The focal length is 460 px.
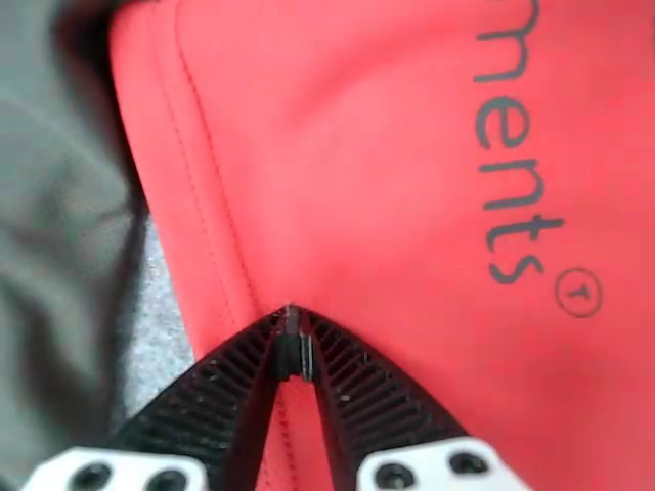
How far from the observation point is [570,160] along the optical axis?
0.365 ft

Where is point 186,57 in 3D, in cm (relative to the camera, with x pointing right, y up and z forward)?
(-2.9, 4.1, 10.5)

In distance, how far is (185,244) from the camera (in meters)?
0.112

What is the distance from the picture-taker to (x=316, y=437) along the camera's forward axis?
0.386ft

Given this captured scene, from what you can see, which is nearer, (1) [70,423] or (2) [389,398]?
(2) [389,398]

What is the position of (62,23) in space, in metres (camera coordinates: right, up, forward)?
(-0.049, 0.042, 0.091)

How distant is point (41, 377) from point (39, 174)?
0.048 m

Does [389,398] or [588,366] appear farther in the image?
[588,366]

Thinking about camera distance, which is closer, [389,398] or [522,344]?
[389,398]

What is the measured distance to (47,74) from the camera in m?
0.094

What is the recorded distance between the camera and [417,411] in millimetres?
87

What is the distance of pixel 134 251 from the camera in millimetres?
120

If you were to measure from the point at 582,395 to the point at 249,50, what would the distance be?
0.384 feet

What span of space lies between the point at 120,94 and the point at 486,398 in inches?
4.49

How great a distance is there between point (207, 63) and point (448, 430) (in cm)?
9.1

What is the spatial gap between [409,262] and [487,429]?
4.8 cm

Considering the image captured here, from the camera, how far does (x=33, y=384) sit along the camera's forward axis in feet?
0.363

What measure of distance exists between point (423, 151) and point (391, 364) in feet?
0.162

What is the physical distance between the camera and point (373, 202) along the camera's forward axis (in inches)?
4.37

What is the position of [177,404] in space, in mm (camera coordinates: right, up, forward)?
(-26, -31, 88)

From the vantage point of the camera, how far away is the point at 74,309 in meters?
0.113
